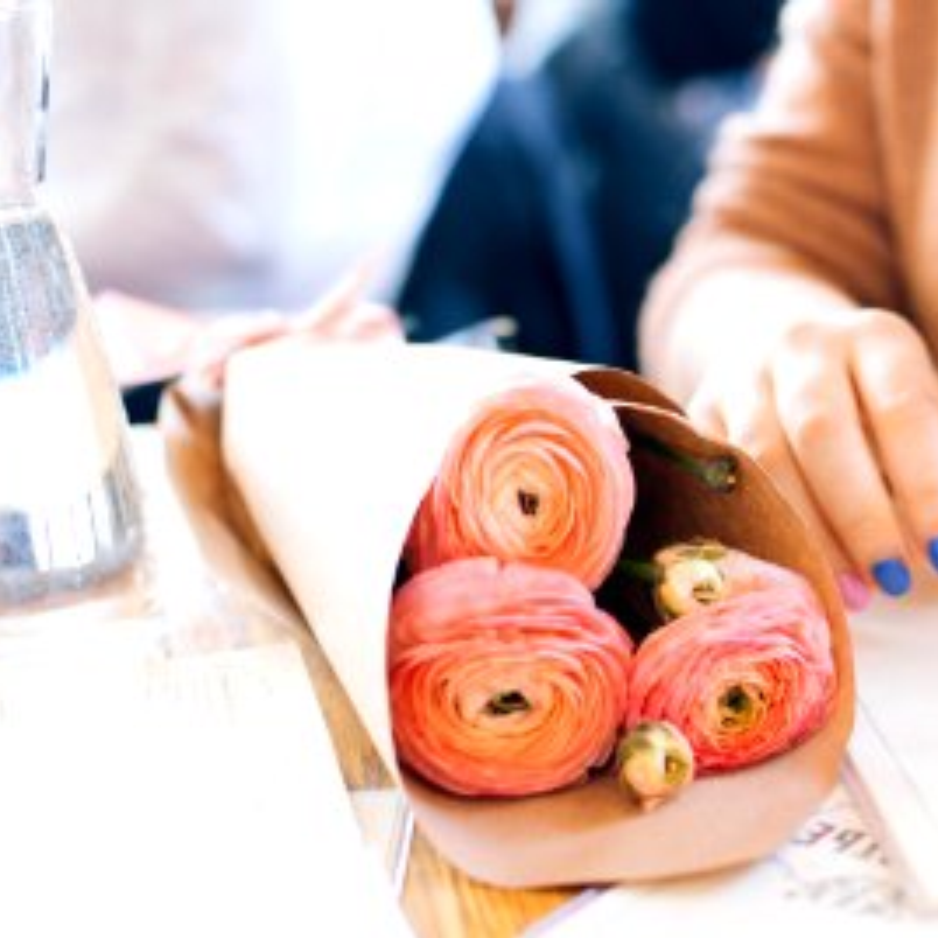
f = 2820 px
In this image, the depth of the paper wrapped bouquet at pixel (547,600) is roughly 0.74 m.
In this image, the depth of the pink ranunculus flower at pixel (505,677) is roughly 0.73 m.
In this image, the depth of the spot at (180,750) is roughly 0.80 m.
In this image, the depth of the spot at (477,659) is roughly 0.73 m.
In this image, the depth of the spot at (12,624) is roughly 0.86 m.
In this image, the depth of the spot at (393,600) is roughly 0.74 m.
